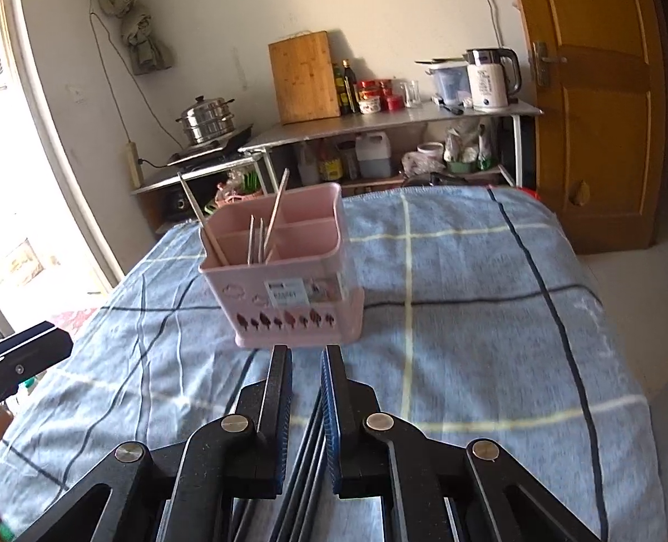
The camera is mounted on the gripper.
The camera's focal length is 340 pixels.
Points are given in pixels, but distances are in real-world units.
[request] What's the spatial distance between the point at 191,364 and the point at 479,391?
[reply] It's about 31.1 cm.
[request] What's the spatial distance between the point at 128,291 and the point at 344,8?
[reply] It's about 154.0 cm.
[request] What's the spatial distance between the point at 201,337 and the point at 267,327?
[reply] It's about 10.8 cm.
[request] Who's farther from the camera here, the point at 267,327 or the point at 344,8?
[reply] That would be the point at 344,8.
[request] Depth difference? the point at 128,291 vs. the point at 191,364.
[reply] It's 18.4 cm deeper.
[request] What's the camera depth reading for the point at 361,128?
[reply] The depth is 117.5 cm.
